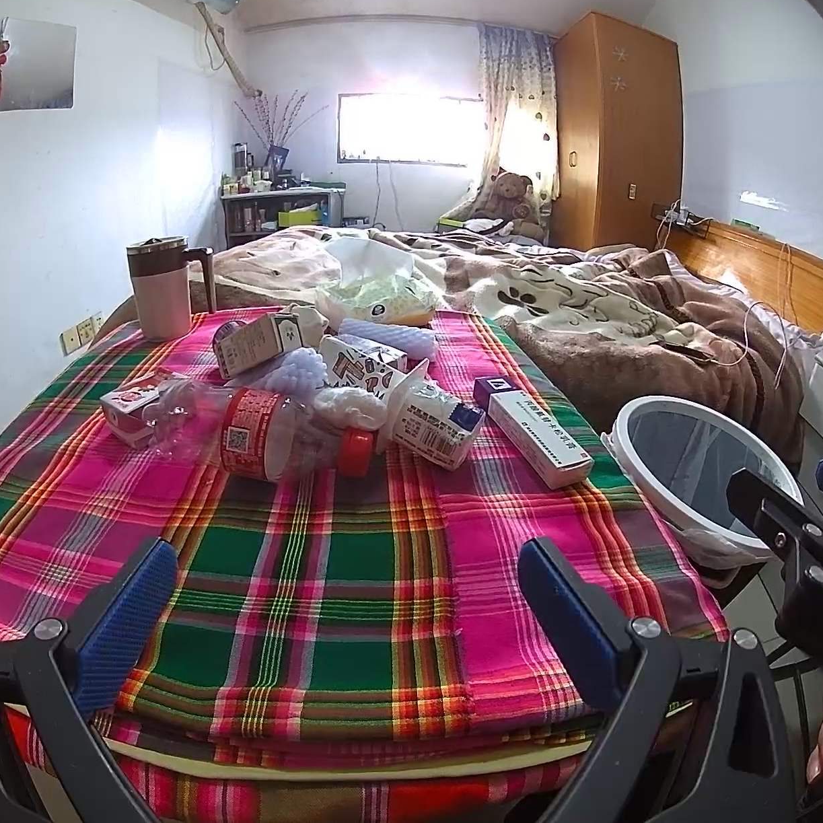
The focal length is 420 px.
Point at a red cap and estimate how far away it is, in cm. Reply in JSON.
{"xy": [355, 451], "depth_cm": 26.0}
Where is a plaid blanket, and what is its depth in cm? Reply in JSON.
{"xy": [363, 620], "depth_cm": 18.8}
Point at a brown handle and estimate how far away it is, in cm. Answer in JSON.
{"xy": [202, 256], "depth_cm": 48.9}
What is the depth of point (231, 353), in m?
0.312
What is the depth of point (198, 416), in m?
0.265
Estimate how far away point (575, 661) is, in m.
0.070
